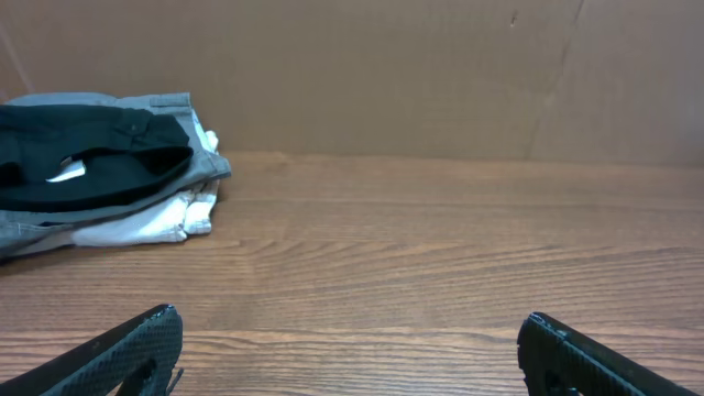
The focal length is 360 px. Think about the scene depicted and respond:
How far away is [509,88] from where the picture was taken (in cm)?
57.1

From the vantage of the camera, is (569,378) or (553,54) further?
(553,54)

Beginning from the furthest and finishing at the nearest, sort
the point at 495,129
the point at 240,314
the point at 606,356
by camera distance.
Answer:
the point at 495,129
the point at 240,314
the point at 606,356

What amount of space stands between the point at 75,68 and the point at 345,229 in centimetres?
46.4

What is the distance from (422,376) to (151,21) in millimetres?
546

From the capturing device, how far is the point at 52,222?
0.317m

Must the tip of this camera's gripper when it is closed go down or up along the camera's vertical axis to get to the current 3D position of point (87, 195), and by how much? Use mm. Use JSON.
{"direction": "up", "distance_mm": 37}

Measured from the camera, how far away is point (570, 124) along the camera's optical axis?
613mm

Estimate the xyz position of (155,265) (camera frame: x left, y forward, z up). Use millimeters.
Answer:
(194, 348, -65)

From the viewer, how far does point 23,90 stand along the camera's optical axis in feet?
1.726

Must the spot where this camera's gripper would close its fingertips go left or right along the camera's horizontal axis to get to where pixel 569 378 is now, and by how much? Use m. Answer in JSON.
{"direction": "right", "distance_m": 0.047}

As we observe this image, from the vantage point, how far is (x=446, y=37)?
0.523 m

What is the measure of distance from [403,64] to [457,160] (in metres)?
0.191

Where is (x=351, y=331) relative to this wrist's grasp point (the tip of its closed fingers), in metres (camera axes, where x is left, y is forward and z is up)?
(0.001, 0.202, -0.077)

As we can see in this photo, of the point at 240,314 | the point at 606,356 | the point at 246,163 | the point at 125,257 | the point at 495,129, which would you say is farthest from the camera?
the point at 495,129

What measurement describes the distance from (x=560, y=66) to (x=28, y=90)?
0.812 metres

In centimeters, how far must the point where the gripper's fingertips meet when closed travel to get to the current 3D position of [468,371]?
22.0

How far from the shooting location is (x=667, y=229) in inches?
18.48

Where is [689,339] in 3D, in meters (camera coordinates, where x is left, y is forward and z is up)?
(-0.295, 0.312, -0.123)

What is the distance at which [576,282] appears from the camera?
0.368 metres

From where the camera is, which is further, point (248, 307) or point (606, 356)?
point (248, 307)

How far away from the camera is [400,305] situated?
1.068 feet

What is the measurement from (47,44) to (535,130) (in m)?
0.756

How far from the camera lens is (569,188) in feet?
1.824

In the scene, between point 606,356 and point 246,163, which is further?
point 246,163

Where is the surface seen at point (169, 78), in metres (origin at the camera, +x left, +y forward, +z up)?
(0.275, 0.529, 0.180)

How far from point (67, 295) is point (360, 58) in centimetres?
45.0
